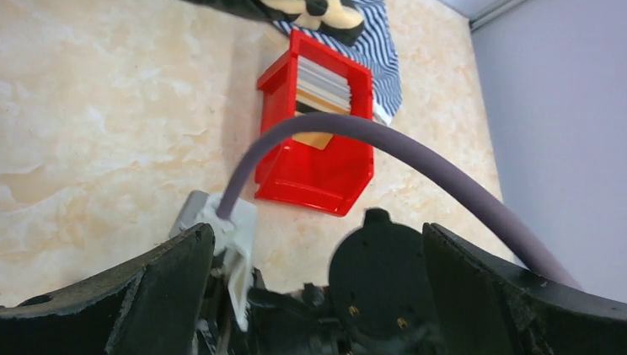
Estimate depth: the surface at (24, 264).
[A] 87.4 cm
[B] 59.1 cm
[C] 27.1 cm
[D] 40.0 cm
C
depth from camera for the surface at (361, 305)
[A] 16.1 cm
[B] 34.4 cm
A
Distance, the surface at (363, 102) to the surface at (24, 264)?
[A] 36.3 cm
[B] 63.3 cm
A
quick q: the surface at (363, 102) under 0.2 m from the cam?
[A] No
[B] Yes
A
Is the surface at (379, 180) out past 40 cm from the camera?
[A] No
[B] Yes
B
